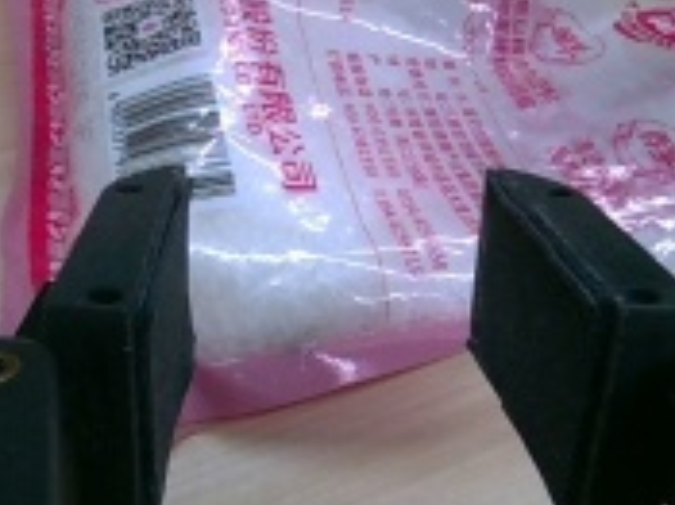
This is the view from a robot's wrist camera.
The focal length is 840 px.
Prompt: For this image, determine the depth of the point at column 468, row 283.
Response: 16.0cm from the camera.

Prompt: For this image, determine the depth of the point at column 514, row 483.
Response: 16.4cm from the camera.

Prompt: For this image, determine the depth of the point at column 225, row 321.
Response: 15.2cm from the camera.

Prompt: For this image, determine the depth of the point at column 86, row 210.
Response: 15.9cm from the camera.

